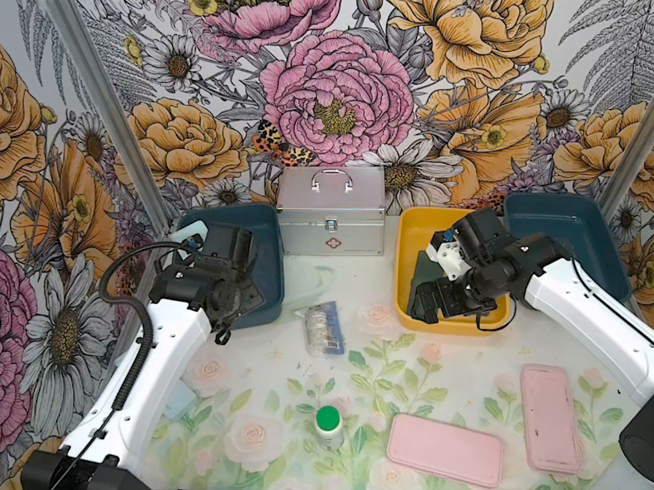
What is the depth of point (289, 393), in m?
0.93
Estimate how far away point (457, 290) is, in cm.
72.4
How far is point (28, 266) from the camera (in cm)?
76.9
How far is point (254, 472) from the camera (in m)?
0.83
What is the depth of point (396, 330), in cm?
102.7
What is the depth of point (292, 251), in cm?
116.4
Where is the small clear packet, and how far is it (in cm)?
(323, 334), 98.4 cm
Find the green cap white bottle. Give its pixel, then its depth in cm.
(329, 422), 79.1 cm
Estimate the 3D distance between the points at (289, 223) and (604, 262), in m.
0.77
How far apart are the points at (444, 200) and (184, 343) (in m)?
0.88
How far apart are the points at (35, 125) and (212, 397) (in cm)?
58.6
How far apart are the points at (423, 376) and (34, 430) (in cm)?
71.0
